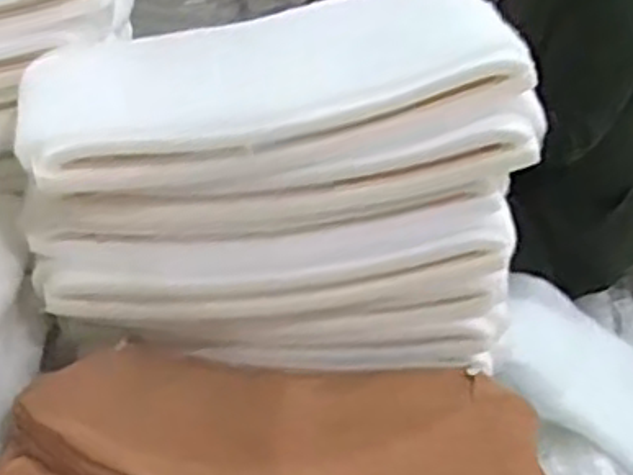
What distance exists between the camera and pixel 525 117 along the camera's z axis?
33.58 inches

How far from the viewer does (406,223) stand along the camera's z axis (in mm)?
887

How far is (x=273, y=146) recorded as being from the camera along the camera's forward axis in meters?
0.845

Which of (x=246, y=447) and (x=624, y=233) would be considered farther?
(x=624, y=233)

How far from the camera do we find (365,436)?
0.822m

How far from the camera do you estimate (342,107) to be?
33.50 inches

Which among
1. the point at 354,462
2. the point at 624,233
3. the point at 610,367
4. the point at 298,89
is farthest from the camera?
the point at 624,233

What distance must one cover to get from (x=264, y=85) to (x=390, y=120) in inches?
4.85

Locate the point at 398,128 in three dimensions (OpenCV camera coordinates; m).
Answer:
(0.072, -0.098, 0.858)

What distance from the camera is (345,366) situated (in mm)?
935

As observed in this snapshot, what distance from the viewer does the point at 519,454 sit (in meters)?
0.783

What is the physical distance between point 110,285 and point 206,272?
97 mm

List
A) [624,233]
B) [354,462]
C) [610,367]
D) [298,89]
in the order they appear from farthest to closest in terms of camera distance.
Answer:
[624,233] > [610,367] > [298,89] > [354,462]

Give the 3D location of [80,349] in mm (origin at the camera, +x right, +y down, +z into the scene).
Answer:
(-271, 129, 1024)

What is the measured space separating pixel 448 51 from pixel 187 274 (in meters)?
0.321

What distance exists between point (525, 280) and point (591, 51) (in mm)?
374

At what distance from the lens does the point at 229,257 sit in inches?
35.29

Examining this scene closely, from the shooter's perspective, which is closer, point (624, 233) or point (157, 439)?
point (157, 439)

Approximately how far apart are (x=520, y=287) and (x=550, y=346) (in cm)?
10.7

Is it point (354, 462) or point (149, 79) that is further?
point (149, 79)

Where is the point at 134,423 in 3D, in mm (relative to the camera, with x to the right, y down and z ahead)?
(-175, 180, 864)

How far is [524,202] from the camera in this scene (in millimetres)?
1633

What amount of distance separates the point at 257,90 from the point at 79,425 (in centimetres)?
36.0
